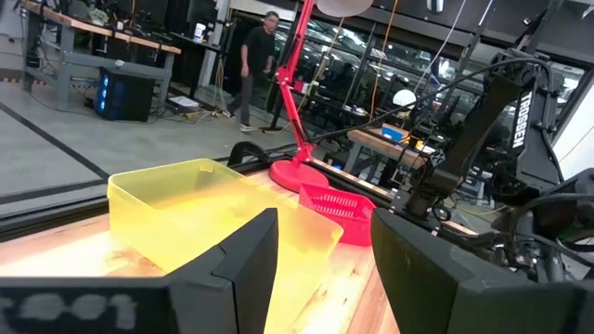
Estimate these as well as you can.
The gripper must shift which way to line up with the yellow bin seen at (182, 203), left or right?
Left
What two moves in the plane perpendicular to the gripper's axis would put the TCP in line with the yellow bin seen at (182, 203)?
0.186 m left / 0.145 m down
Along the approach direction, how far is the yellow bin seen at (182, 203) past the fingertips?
0.308 m
